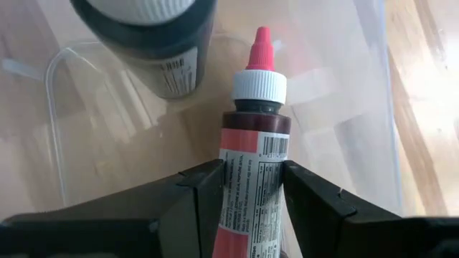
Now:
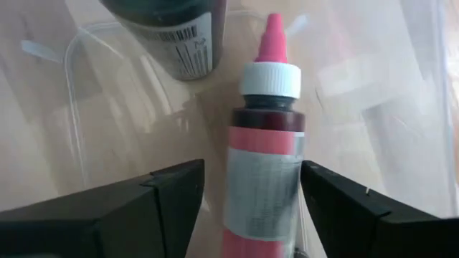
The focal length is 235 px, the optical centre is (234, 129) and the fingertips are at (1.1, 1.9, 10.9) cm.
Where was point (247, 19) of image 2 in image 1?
[227, 41]
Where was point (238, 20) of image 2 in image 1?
[219, 42]
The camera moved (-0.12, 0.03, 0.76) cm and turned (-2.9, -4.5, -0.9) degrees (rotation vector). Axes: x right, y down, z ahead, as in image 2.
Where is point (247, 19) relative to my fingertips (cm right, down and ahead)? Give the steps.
In image 1: (227, 41)
Lens distortion: small
Corrected for the turn = (227, 41) rotated by (2.9, 4.5, 0.9) degrees = (247, 27)
Parallax in y = 27 - 19 = 8 px, too small to triangulate
Estimated depth ≈ 12.6 cm
Right of the camera = (x - centre x) × depth / focal length = (247 - 234) × 12.6 / 235 = 0.7 cm
Down from the camera = (y - centre y) × depth / focal length = (19 - 129) × 12.6 / 235 = -5.9 cm
From the fingertips = (right, down, depth) - fingertips = (0.7, -5.9, 12.6) - (1.1, 1.9, 10.9) = (-0.4, -7.8, 1.7) cm
Between the fingers? no
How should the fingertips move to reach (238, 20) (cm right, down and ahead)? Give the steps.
In image 1: (219, 42)
Lens distortion: small
Corrected for the turn = (219, 42) rotated by (2.9, 4.5, 0.9) degrees = (239, 28)
Parallax in y = 28 - 20 = 8 px, too small to triangulate
Estimated depth ≈ 12.6 cm
Right of the camera = (x - centre x) × depth / focal length = (238 - 234) × 12.6 / 235 = 0.2 cm
Down from the camera = (y - centre y) × depth / focal length = (20 - 129) × 12.6 / 235 = -5.8 cm
From the fingertips = (right, down, depth) - fingertips = (0.2, -5.8, 12.6) - (1.1, 1.9, 10.9) = (-0.9, -7.7, 1.7) cm
Between the fingers? no
